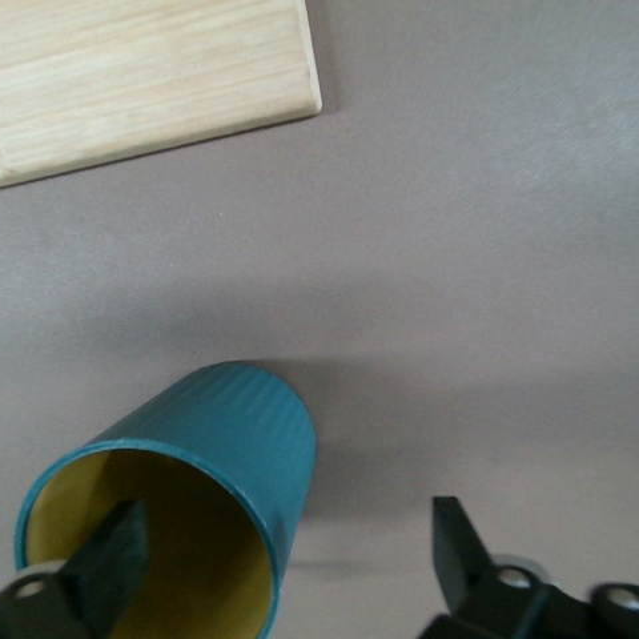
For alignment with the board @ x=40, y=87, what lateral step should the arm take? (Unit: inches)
3.7 to the left
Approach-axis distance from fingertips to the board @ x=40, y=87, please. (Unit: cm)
4.6
